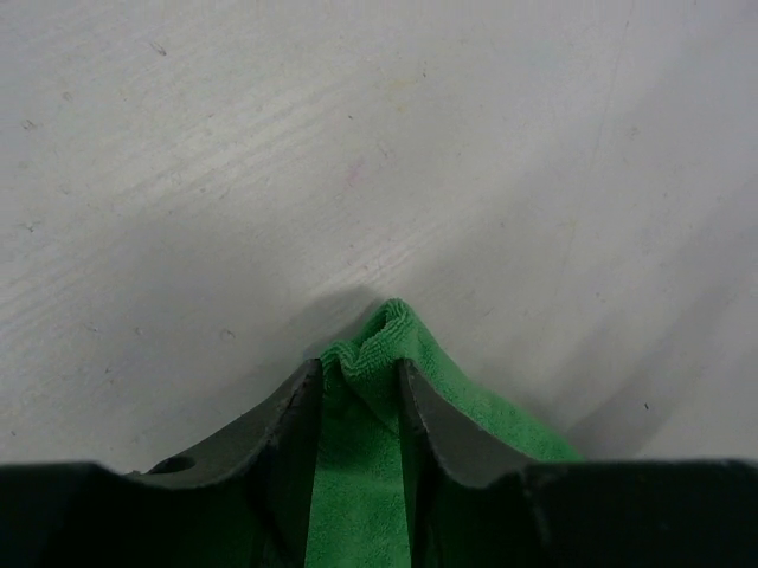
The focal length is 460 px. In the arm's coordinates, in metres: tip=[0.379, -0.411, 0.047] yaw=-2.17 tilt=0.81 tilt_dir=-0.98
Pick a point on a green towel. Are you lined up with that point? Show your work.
Green towel: pixel (359, 529)
Going straight down, the gripper lands at: (349, 354)
Offset right in the picture ~ 0.005 m
Offset up in the picture ~ -0.072 m
Picture right, in the arm's axes = (cos(yaw), sin(yaw)) = (cos(-2.17), sin(-2.17)) = (-0.564, -0.826)
Picture up, in the arm's axes = (-sin(yaw), cos(yaw)) = (0.826, -0.564)
Move = offset right * picture right + offset up * picture up = 0.005 * (-0.564, -0.826) + (-0.072) * (0.826, -0.564) = (-0.062, 0.036) m
New position = tip + move = (0.379, -0.411) + (-0.062, 0.036) = (0.317, -0.375) m
Distance to move = sqrt((-0.062)**2 + 0.036**2) = 0.072 m
Lined up (within 0.02 m)? 0.072 >= 0.02, so no
